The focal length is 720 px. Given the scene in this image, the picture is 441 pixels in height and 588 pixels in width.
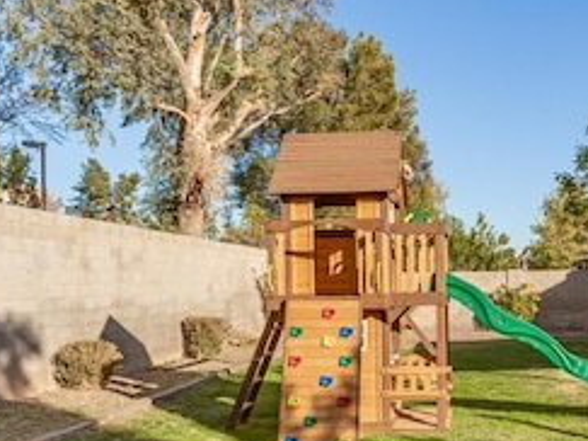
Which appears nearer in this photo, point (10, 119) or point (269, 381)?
point (269, 381)

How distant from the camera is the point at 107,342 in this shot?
10.9 metres

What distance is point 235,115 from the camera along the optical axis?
21960mm

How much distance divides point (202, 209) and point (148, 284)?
6123 millimetres

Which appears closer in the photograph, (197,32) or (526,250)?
(197,32)

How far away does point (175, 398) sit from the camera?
32.9 feet

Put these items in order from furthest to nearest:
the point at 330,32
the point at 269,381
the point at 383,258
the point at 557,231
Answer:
1. the point at 557,231
2. the point at 330,32
3. the point at 269,381
4. the point at 383,258

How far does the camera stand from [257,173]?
31.1m

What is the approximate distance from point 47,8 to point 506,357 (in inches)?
535

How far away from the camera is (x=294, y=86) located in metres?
23.1

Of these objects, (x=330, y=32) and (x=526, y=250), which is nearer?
(x=330, y=32)

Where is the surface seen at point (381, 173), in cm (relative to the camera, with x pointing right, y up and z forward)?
(101, 52, 816)

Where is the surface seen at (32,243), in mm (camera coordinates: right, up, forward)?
(-3297, -359, 10245)

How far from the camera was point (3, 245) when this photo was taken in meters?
9.61

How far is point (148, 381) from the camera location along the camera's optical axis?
11474 mm

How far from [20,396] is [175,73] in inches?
468

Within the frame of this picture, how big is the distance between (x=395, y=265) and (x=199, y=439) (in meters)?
2.69

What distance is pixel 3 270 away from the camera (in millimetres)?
9572

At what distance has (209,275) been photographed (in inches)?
669

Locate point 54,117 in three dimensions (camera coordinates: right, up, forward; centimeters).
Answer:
(-713, 303, 2463)

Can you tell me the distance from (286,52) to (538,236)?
55.0 ft

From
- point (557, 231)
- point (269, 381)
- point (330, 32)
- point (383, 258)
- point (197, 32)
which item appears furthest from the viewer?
point (557, 231)

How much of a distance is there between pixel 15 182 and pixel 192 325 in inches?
621
